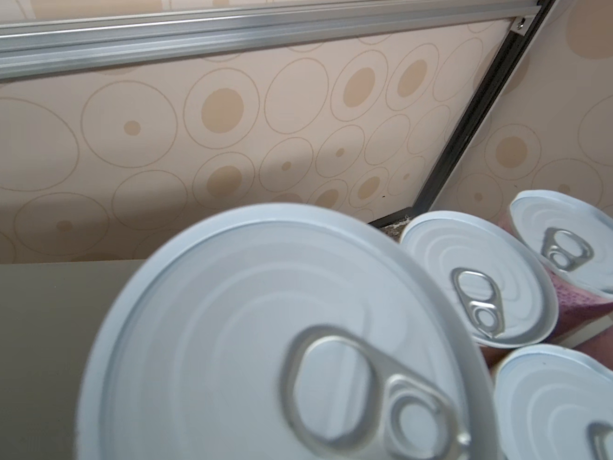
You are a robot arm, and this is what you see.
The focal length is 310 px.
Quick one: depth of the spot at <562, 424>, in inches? 4.8in.
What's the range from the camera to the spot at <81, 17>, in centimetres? 25.6cm.
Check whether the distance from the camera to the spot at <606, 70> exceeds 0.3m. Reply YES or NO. YES.
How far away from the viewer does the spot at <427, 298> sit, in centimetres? 7.2cm.
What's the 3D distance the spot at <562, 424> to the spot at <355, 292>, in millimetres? 112mm.
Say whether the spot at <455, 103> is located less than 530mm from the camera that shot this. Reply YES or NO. NO.
